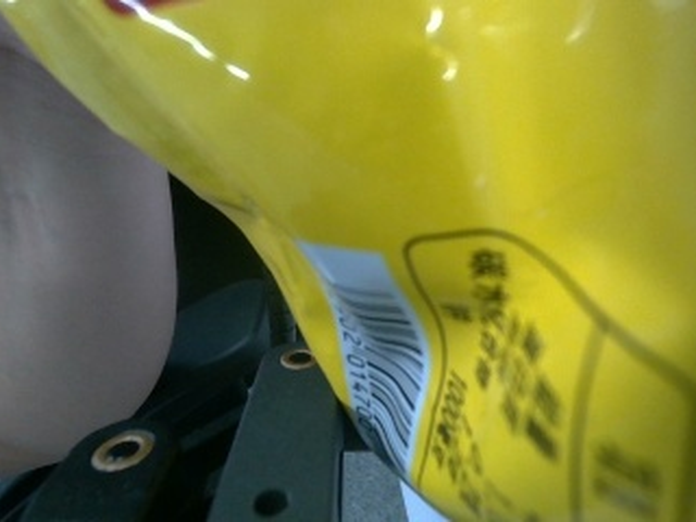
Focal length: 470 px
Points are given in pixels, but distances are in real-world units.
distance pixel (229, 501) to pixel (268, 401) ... 22 millimeters
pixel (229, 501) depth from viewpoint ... 67 millimeters
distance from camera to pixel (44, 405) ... 221 millimeters
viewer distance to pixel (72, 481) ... 73 millimeters
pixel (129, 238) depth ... 199 millimeters
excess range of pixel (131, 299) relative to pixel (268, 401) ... 125 millimeters
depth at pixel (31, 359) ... 208 millimeters
